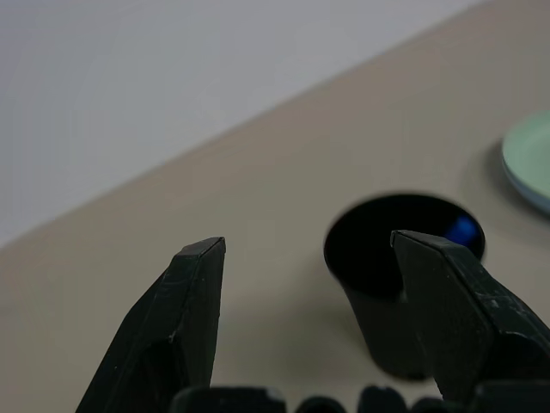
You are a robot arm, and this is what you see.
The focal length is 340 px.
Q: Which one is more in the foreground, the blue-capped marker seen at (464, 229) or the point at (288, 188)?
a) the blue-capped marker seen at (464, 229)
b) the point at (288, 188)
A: a
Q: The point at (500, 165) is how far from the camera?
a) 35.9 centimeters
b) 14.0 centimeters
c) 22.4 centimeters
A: a
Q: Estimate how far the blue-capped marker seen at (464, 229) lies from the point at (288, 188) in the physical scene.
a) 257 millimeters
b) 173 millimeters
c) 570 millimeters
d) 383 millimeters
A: a
